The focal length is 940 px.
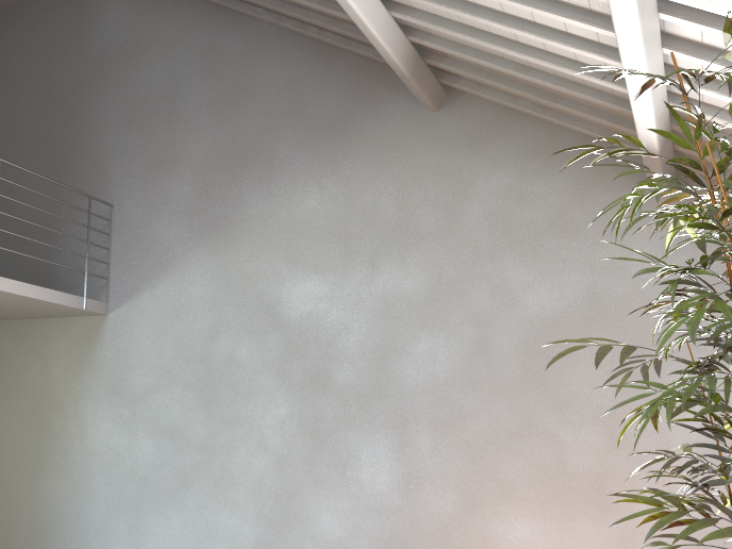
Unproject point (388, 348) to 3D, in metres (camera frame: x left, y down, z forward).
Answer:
(-0.19, 0.61, 7.79)

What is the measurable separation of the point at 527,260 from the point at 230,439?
2.97m

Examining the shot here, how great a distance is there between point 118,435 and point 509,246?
12.8 feet

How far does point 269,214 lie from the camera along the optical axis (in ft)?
27.5

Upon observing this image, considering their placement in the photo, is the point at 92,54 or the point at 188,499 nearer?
the point at 188,499

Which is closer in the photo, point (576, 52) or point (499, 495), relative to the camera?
point (576, 52)

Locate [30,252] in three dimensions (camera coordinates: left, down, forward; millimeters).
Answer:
(3285, -212, 9202)

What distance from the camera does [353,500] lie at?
7.66 m

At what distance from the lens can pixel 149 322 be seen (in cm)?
861

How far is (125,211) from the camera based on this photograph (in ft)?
29.2

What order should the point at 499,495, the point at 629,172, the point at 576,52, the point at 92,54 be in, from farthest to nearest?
the point at 92,54 > the point at 499,495 > the point at 576,52 > the point at 629,172

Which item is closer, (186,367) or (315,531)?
(315,531)

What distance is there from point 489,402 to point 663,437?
132cm

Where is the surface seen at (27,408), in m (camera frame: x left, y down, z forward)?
(3.23, 1.27, 8.90)

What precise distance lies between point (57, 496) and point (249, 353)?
7.60 ft

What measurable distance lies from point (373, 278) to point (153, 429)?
244 cm

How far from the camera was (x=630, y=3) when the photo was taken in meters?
4.19

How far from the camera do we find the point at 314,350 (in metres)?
8.01

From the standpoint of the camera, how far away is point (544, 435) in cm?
724

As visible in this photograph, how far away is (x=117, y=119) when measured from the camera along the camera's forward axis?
9.12 metres

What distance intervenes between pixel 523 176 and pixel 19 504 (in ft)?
18.1

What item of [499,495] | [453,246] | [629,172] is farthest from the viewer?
[453,246]

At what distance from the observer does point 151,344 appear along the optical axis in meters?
8.56
